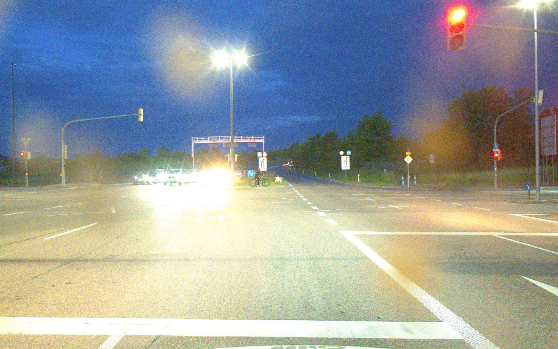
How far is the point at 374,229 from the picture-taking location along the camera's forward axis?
12708mm

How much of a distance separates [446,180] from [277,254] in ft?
139

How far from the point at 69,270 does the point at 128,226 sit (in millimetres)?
5806

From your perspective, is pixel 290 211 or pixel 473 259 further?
pixel 290 211

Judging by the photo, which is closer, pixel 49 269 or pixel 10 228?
pixel 49 269

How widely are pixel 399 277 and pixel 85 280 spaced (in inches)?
177

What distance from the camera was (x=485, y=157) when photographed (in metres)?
54.5

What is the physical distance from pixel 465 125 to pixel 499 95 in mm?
4962

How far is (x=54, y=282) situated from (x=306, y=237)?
233 inches

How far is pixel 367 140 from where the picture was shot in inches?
2812

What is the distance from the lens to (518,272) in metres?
7.34

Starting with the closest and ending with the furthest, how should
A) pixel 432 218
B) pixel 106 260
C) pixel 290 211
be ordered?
pixel 106 260 < pixel 432 218 < pixel 290 211

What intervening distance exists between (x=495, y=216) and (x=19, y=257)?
49.2 feet

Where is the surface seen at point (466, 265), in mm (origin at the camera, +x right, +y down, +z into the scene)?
(3056, 1498, 7826)

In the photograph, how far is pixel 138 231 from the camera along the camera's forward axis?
11849 millimetres

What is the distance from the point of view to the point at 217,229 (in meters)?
12.5

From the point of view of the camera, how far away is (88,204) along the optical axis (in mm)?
22050

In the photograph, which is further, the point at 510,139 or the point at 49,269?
the point at 510,139

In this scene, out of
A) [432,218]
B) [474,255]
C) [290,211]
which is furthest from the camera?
[290,211]

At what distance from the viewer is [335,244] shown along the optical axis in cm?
999

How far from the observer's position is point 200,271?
7178mm

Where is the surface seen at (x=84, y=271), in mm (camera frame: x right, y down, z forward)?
(-3055, 1464, 7200)

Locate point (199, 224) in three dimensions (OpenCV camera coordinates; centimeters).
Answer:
(-241, 146, 1351)
